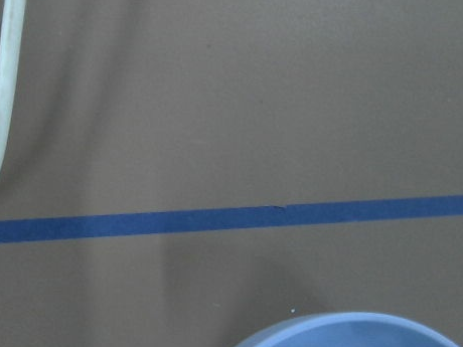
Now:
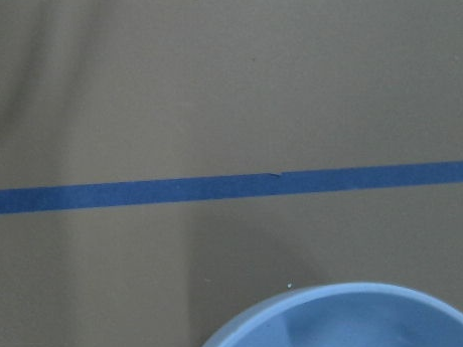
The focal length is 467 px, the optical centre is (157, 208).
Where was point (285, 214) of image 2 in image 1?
[289, 245]
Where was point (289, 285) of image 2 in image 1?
[292, 310]
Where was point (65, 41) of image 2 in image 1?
[89, 84]
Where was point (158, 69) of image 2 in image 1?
[173, 110]
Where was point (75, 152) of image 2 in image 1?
[96, 185]
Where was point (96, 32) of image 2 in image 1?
[117, 76]
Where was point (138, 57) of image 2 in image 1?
[155, 99]
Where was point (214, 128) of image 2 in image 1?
[224, 164]
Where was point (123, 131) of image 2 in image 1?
[140, 166]
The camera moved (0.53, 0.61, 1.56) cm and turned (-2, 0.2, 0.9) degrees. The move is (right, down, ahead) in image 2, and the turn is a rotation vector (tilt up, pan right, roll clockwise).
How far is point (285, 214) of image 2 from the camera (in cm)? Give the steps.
Same point in image 1: (289, 245)
Lens distortion: small
With the camera's turn undone = (289, 245) rotated by (2, -0.2, -0.9) degrees = (287, 227)
Disparity in y = 227 − 214 = 13 px
Pixels from centre = 227 − 208 = 19 px
Depth = (focal length × move down − pixels from centre × move ahead) ÷ disparity = (467 × 0.61 − 19 × 1.56) ÷ 13 = (284.87 − 29.64) ÷ 13 = 255.23 ÷ 13 = 19.6 cm
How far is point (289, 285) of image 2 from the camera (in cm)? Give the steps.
Same point in image 1: (292, 310)
Lens distortion: small
With the camera's turn undone = (292, 310) rotated by (2, -0.2, -0.9) degrees = (291, 291)
Disparity in y = 291 − 285 = 6 px, too small to triangulate
Depth ≈ 20.2 cm
